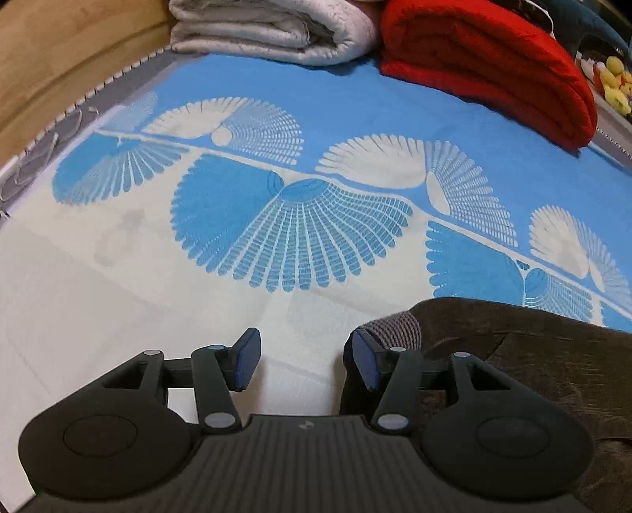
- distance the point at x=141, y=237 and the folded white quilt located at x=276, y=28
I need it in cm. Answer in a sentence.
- The distance is about 58.8 cm.
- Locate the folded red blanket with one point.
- x=490, y=63
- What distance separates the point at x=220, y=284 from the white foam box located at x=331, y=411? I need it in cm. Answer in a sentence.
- The camera can't see the white foam box from here.
